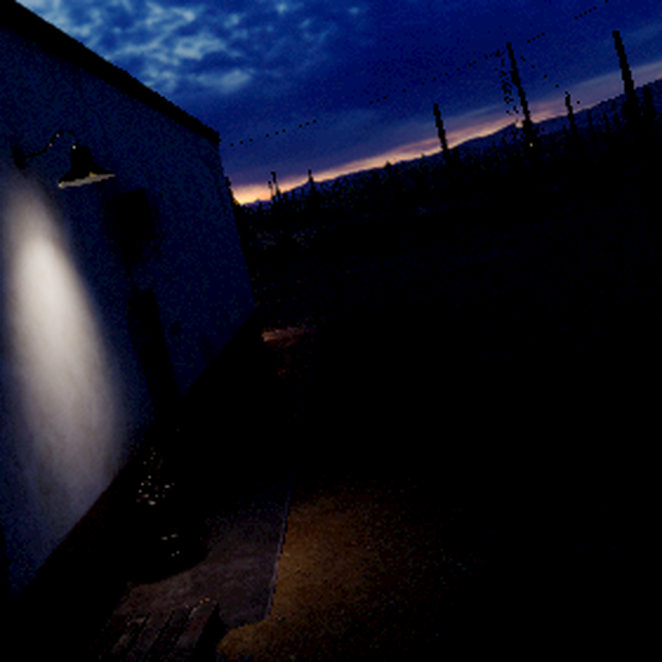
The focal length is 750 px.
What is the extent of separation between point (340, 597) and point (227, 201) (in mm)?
12579

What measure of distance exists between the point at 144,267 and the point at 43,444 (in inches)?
152

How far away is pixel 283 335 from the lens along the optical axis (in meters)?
18.3

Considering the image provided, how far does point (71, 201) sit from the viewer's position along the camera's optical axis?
6.85 metres

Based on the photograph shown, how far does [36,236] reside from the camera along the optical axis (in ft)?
19.4

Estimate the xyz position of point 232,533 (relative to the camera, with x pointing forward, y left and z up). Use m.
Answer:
(7.07, 0.90, -1.80)

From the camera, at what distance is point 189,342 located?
1049 cm

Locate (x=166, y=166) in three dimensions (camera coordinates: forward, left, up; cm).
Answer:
(1125, 254, 251)

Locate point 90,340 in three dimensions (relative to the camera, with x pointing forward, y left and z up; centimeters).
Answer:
(671, 215, -9)

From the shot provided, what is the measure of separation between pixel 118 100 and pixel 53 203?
342 cm

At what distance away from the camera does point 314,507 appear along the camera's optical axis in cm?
730

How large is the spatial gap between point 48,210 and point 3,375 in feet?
6.03

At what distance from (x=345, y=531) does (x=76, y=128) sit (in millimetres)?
4649

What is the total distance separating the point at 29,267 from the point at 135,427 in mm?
2350

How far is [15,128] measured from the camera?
5846 mm

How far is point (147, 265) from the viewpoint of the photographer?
9068mm

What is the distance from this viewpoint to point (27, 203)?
5.83 m

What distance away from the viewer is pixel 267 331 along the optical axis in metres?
20.0
